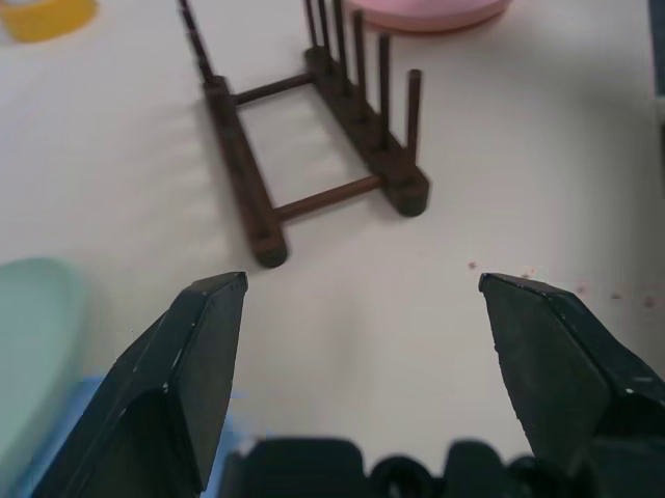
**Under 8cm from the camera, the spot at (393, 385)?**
nope

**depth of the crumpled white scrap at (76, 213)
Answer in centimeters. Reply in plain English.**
I'd need a view that shows the crumpled white scrap, and this one doesn't.

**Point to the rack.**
(312, 134)

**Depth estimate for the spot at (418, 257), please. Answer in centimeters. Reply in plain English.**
The distance from the camera to the spot at (418, 257) is 22.3cm.

